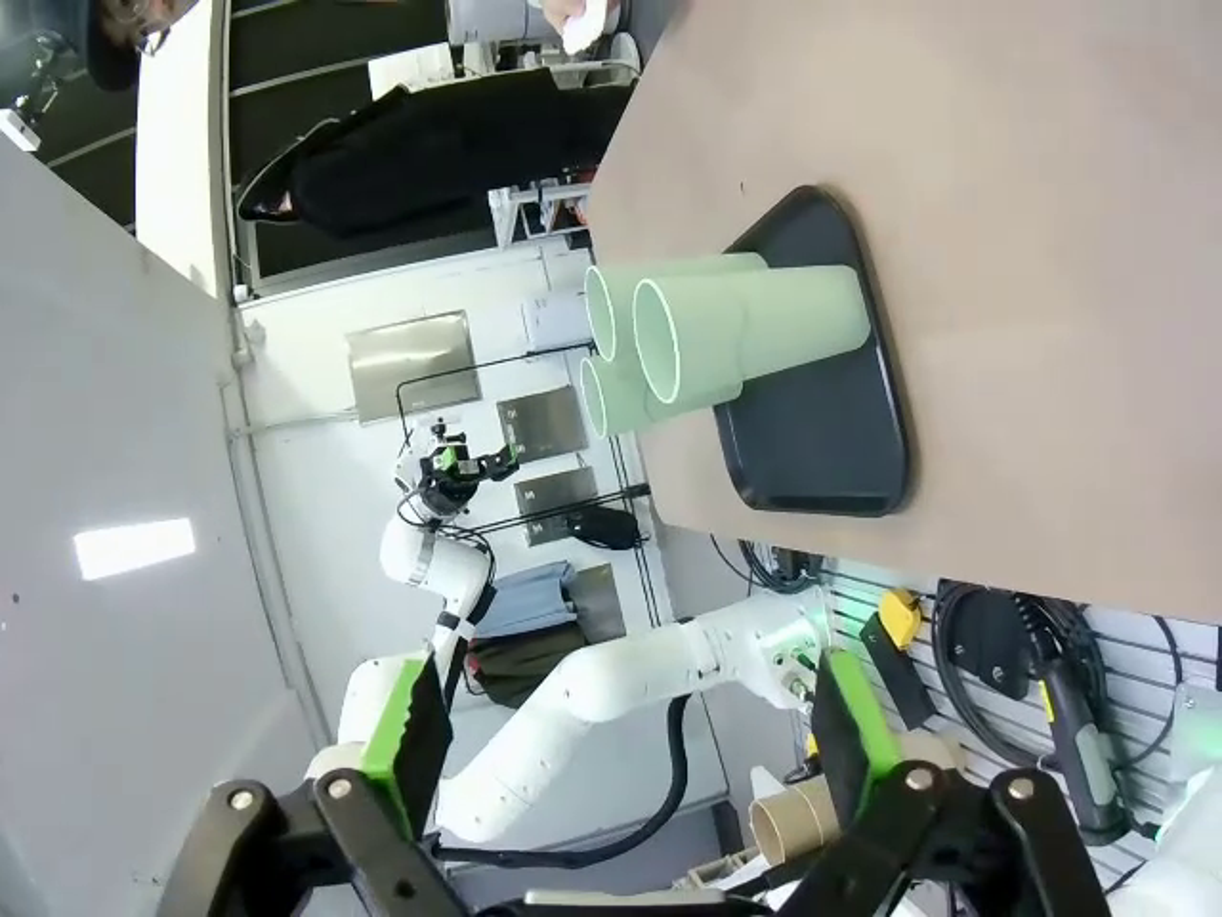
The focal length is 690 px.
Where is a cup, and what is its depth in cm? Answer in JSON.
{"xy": [711, 333], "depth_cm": 42.9}
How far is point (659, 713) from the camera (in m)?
4.311
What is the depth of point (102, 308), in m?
2.248
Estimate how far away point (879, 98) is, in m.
0.388
